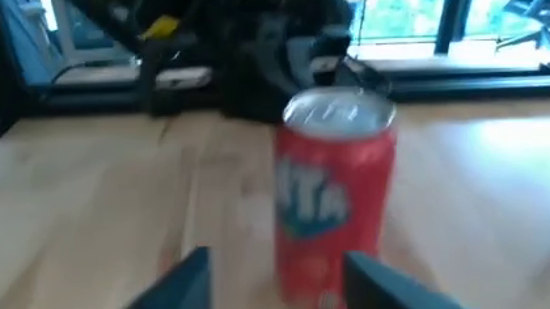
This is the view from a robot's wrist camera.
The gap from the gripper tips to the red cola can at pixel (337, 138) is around 10 cm.
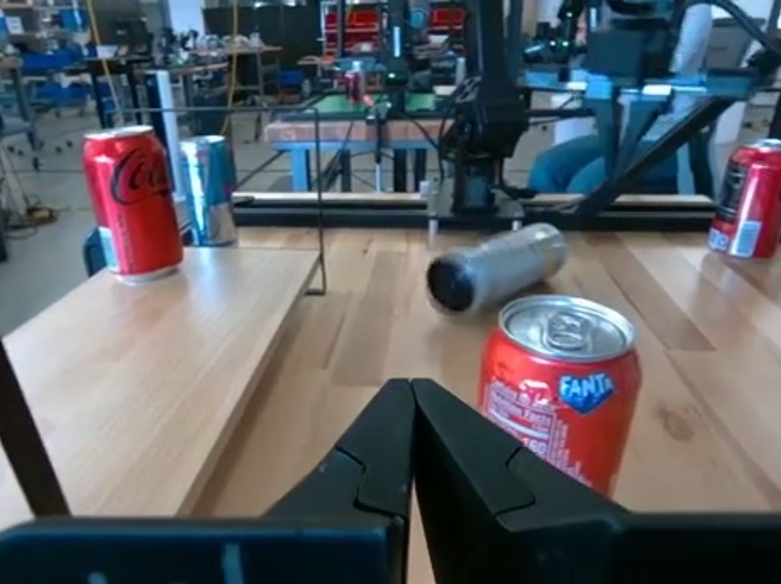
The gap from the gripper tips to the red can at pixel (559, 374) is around 12 cm.
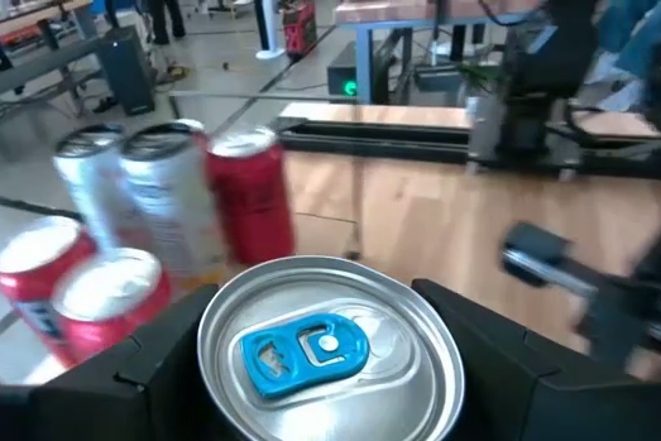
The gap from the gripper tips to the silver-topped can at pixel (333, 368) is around 3 cm.
